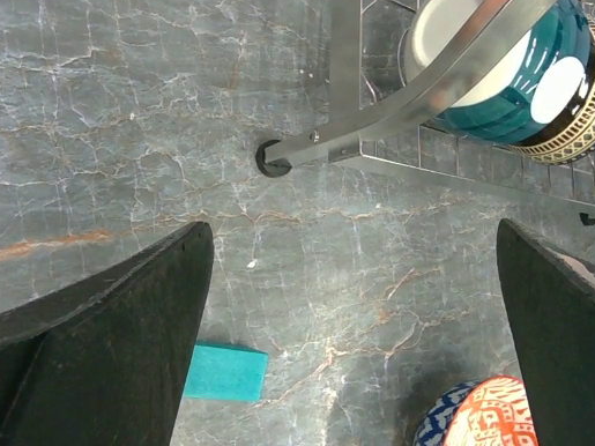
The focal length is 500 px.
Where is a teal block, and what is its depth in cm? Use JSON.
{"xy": [227, 371], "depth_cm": 25.3}
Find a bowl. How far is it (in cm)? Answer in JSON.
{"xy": [529, 87], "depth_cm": 27.3}
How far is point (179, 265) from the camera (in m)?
0.121
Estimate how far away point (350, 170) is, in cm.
35.0
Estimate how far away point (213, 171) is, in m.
0.289
